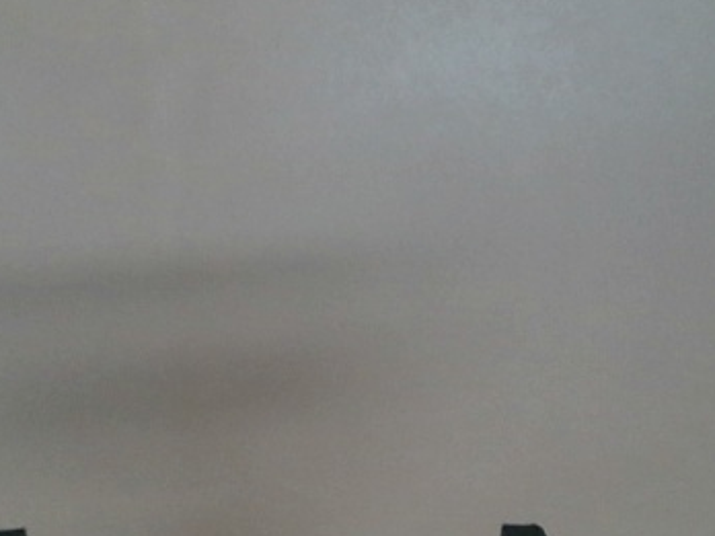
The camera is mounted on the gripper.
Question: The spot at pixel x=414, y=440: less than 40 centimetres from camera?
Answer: no

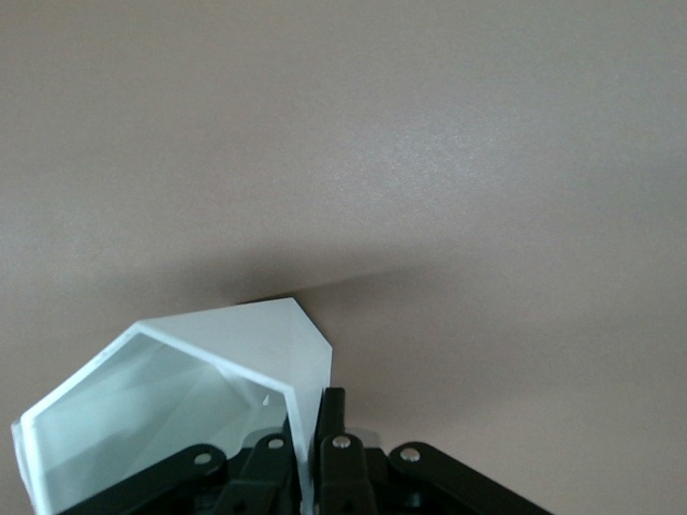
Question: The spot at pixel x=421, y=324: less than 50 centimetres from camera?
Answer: yes

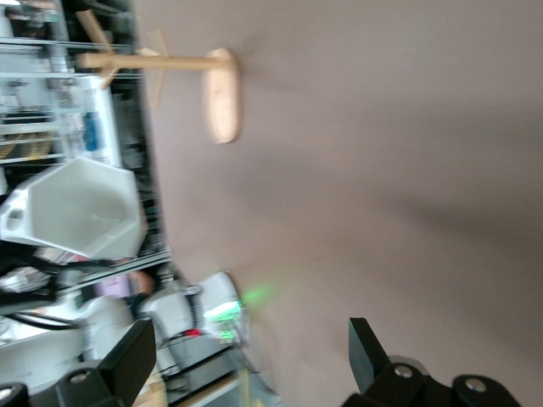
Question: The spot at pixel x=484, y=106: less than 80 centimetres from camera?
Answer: yes

